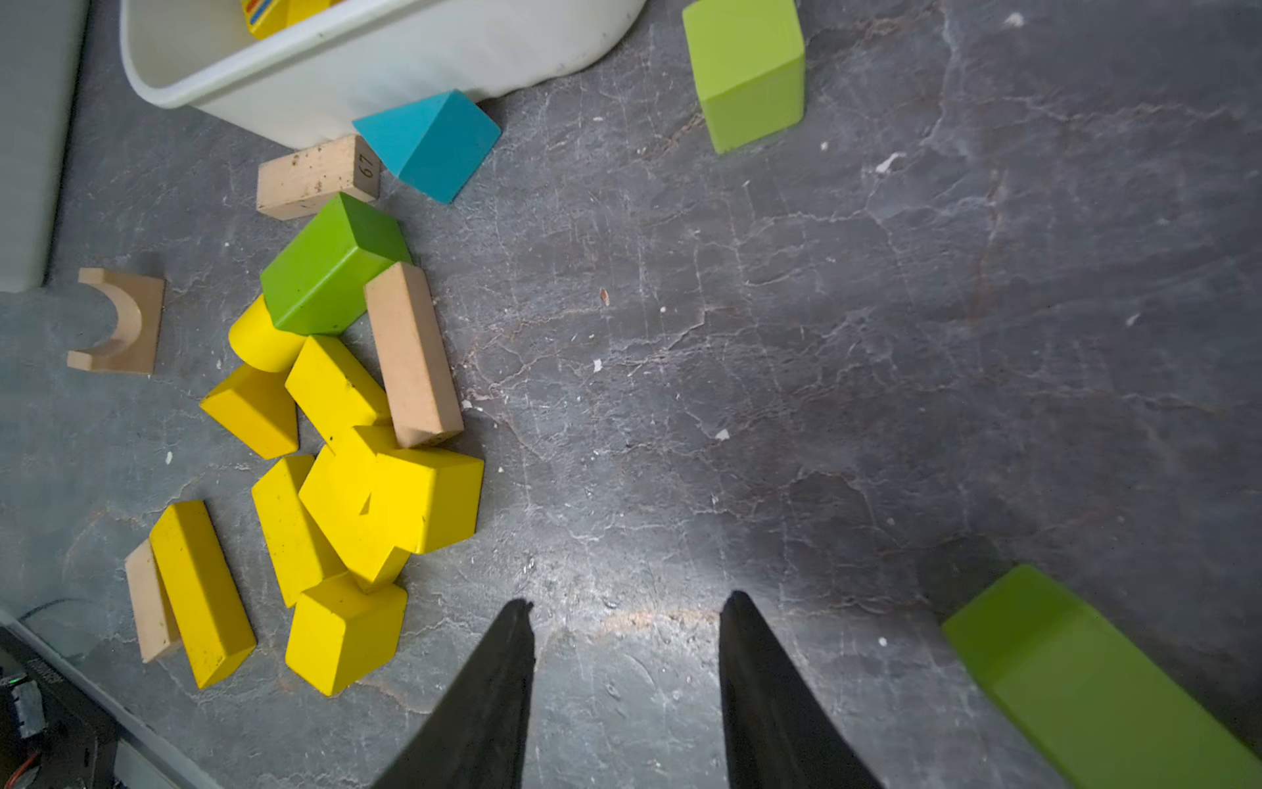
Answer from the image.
Which way should the wrist shift in the image, left or right, to go from hovering above the green block at (348, 244) to hovering above the green cube at (747, 47)?
Answer: right
If the gripper were directly over the green cube at (747, 47) but should be over the teal block at (431, 138), which way should it shift to correct the error, left or right?
Answer: left
Which wording, closer to or farther from, turns 'the green cube at (747, 47) is ___ the lens than the green block at (348, 244)' into a correct statement?
Answer: closer to
Does `assert z(the green block at (348, 244)) <= z(the green cube at (747, 47))` pass, with z the distance along the camera's optical axis?
Answer: no
